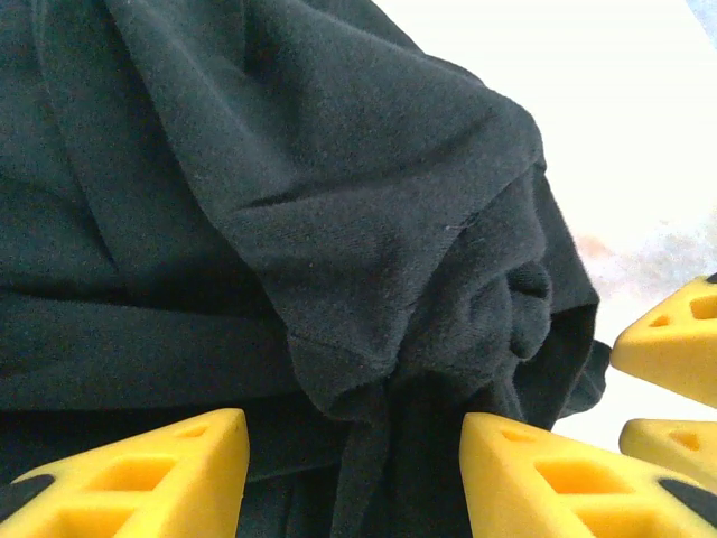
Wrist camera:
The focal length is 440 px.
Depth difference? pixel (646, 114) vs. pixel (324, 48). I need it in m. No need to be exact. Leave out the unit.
0.26
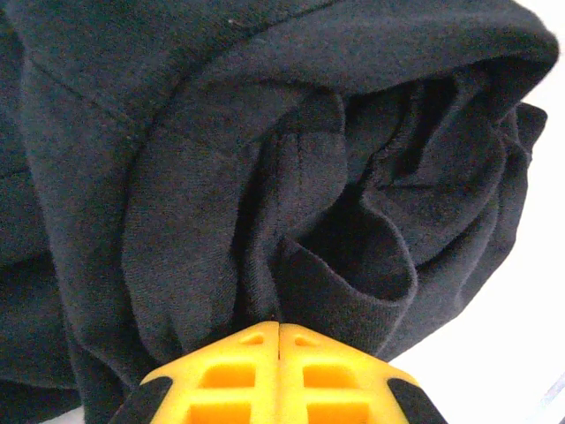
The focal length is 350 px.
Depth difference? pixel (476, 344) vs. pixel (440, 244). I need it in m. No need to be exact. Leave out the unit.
0.04
